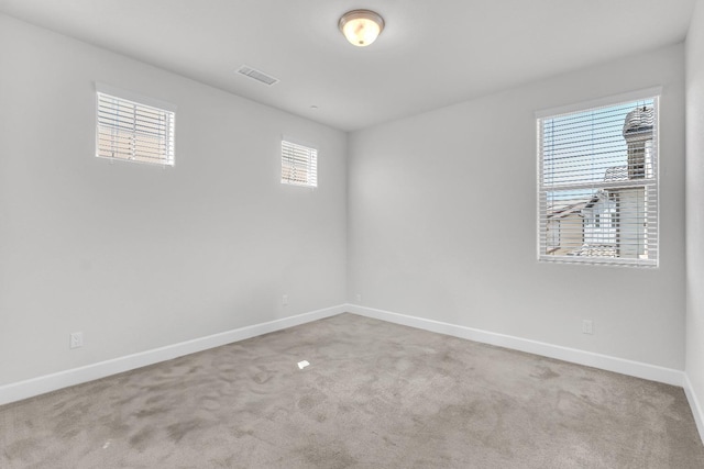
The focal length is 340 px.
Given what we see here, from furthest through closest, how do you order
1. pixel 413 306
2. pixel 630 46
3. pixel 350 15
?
pixel 413 306, pixel 630 46, pixel 350 15

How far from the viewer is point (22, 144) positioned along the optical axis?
2.52 m

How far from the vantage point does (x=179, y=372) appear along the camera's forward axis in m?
2.98

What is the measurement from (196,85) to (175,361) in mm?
2772

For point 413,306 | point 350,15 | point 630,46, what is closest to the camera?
point 350,15

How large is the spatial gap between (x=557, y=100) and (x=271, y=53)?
9.07 feet

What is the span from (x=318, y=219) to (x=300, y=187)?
21.2 inches

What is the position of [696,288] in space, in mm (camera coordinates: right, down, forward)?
(2316, 362, 2285)

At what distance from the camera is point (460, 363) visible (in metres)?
3.24

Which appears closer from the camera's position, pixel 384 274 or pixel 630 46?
pixel 630 46

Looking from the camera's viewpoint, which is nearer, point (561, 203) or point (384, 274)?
point (561, 203)

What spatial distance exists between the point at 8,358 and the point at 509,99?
494cm

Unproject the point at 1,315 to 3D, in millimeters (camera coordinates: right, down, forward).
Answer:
(-2514, 584, 2441)

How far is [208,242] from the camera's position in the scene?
363 centimetres

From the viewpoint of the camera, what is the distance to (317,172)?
191 inches

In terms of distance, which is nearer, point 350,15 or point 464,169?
point 350,15

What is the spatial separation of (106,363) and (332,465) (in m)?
2.26

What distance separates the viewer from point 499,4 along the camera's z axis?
232 centimetres

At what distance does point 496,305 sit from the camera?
375cm

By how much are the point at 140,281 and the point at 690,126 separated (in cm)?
466

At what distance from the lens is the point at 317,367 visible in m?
3.13

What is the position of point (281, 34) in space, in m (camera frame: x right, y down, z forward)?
(-0.56, -1.57, 2.67)

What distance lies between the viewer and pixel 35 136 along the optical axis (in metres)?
2.58
